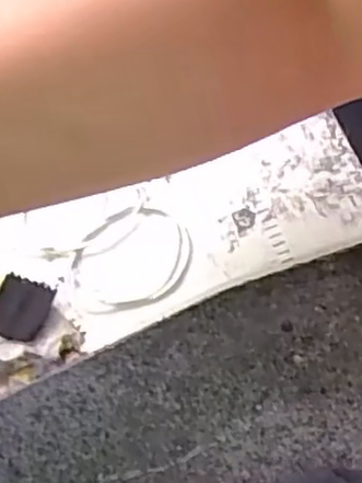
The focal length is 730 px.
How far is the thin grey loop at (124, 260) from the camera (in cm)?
36.6
